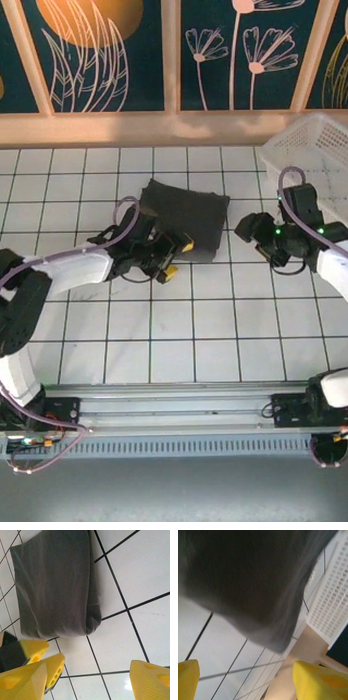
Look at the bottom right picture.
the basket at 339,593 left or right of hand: Right.
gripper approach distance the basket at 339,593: 11 in.
